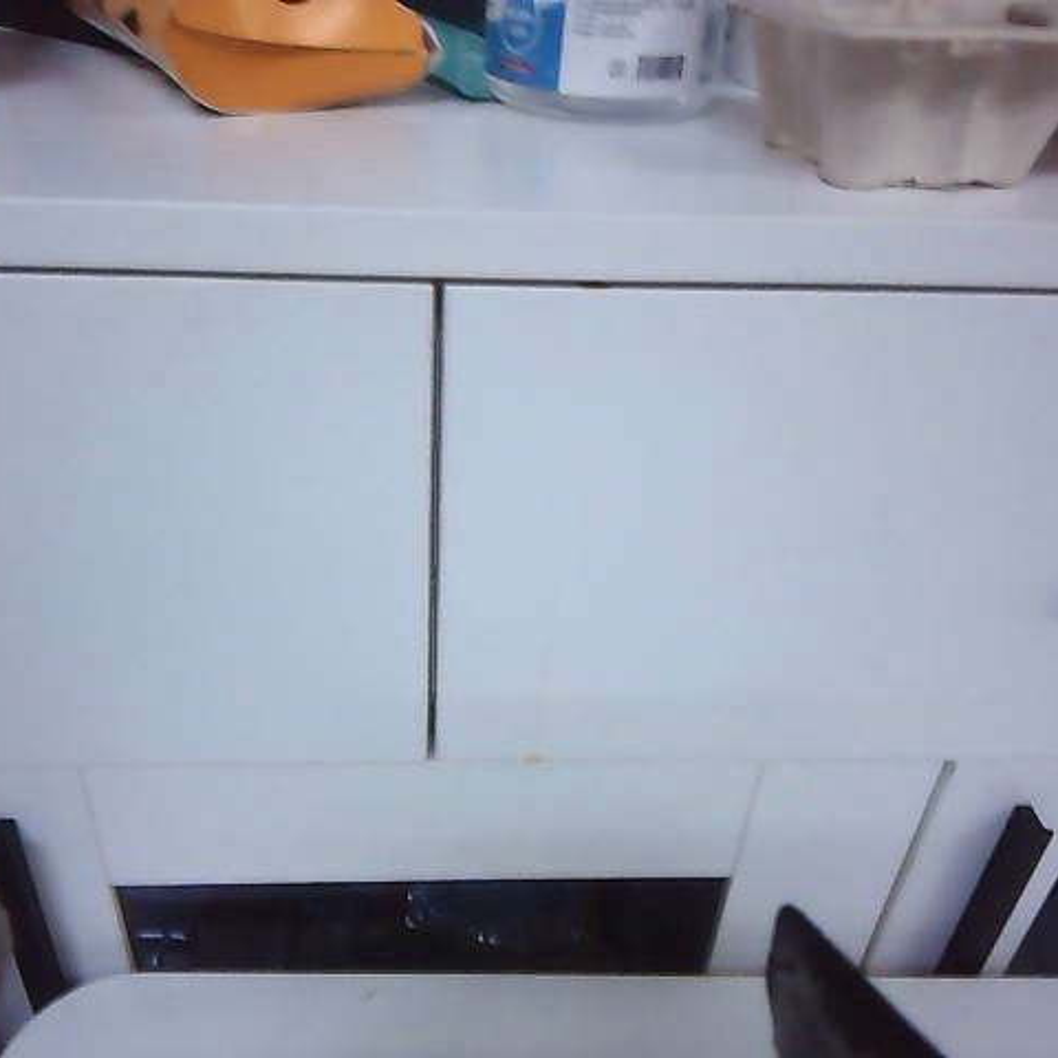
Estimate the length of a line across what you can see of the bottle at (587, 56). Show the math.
Physical span ≈ 7.7 cm
Endpoints: (486, 56), (710, 56)
Span in pixels = 710 − 486 = 224 px
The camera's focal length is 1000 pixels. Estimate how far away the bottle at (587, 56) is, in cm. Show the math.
Depth = focal length × physical span ÷ span in pixels = 1000 × 7.7 ÷ 224 = 34.4 cm
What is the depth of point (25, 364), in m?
0.276
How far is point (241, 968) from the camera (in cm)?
44.3
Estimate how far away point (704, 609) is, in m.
0.333
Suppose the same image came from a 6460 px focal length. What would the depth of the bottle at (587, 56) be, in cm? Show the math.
Depth = focal length × physical span ÷ span in pixels = 6460 × 7.7 ÷ 224 = 222.1 cm
